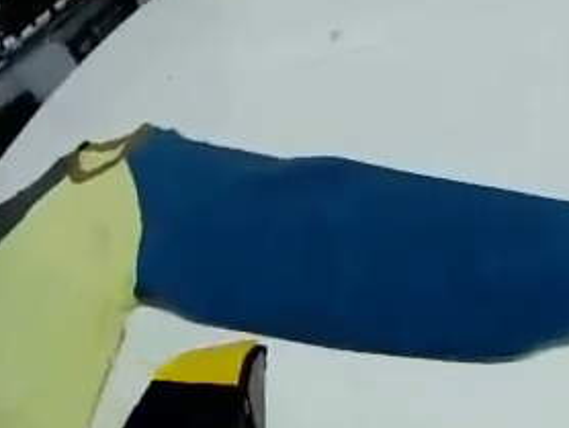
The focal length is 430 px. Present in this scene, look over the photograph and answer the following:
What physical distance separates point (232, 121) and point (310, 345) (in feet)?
0.760

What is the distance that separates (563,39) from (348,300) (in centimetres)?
26.3

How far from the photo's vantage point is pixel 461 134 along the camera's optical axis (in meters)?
0.252

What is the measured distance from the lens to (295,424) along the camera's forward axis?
0.187 meters

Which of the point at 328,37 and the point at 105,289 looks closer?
the point at 105,289

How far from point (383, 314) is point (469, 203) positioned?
0.077m

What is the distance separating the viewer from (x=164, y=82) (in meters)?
0.528

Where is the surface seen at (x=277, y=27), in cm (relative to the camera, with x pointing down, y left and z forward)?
(-22.3, 1.9, 49.6)

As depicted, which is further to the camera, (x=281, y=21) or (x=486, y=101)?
(x=281, y=21)

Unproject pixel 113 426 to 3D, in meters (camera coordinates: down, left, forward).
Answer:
(0.128, 0.115, 0.230)

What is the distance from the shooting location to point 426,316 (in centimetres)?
18.9

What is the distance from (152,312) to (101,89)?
1.648 ft

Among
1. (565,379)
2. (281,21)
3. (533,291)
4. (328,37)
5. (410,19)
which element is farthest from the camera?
(281,21)

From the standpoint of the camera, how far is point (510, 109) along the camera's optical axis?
0.247 m

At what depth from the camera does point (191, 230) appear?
0.989ft

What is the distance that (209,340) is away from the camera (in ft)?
0.789

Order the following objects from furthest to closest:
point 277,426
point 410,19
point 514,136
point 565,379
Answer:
point 410,19 > point 514,136 > point 277,426 > point 565,379

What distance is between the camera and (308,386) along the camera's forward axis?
0.646 ft

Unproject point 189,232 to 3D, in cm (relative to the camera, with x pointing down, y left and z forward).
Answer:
(1.4, 6.8, 30.2)

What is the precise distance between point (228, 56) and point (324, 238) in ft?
1.082

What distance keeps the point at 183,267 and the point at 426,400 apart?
0.175 m

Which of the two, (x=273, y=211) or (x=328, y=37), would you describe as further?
(x=328, y=37)

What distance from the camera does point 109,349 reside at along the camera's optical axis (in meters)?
0.268
